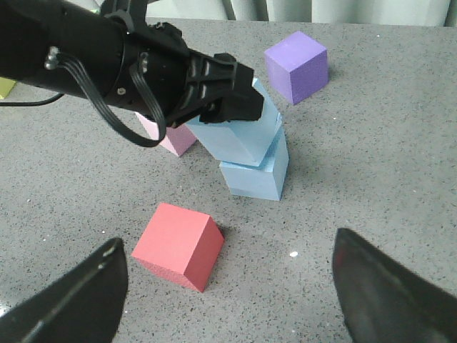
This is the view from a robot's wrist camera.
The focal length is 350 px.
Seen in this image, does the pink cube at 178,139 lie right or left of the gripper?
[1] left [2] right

[1] left

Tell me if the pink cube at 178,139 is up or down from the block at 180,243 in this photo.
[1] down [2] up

[2] up

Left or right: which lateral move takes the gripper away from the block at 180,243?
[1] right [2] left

[1] right

